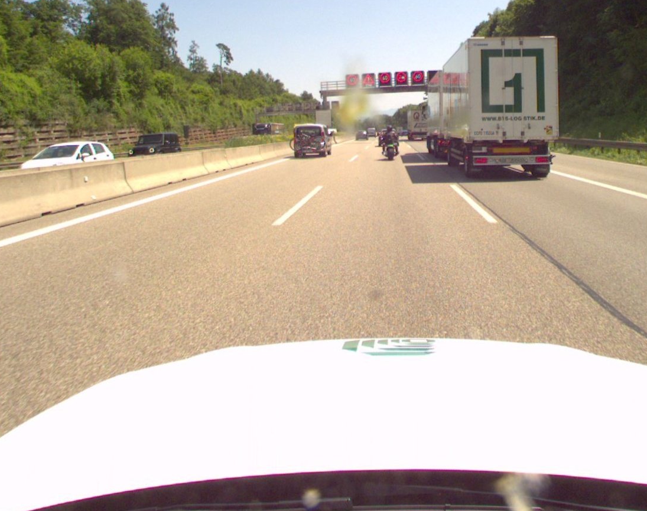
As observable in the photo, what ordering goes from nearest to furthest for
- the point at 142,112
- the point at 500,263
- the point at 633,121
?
the point at 500,263 → the point at 633,121 → the point at 142,112

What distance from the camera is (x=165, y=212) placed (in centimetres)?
1085

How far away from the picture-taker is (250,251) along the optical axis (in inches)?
287

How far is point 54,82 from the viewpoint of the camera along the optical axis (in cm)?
5410

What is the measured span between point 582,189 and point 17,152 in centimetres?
4596

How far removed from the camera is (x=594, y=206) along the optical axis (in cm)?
999

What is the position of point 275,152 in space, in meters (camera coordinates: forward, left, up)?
(32.40, 2.65, 5.79)

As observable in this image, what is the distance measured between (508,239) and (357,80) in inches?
2334

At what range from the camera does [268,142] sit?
1283 inches

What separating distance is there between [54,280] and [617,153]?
23298 mm

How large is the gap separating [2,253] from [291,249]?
3741mm

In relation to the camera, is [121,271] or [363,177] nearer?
[121,271]

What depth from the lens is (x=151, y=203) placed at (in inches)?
491

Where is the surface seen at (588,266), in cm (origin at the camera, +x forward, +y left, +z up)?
(598, -280, -12)

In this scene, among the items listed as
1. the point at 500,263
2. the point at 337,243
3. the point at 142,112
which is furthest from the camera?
the point at 142,112

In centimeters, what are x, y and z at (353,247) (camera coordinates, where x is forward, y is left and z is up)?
(734, -40, 12)

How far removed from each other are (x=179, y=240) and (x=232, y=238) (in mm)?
729

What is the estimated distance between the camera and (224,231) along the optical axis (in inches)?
353

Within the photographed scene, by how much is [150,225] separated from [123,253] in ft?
7.15

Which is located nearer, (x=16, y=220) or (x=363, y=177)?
(x=16, y=220)

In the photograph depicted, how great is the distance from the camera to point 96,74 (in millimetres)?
57508

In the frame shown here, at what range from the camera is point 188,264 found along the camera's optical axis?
22.2 ft

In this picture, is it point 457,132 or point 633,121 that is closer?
point 457,132
